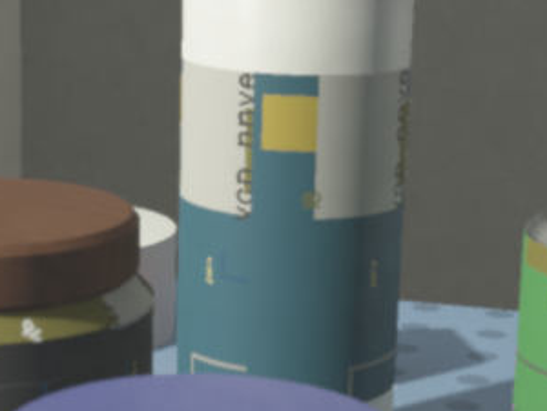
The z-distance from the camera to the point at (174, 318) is 78 cm.
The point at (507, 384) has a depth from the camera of 72 cm.
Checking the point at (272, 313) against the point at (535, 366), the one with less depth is the point at (535, 366).
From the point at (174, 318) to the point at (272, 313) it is 24 cm.
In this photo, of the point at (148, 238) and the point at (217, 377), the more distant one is the point at (148, 238).
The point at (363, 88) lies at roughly 54 cm from the camera.
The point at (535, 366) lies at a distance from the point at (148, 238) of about 31 cm.
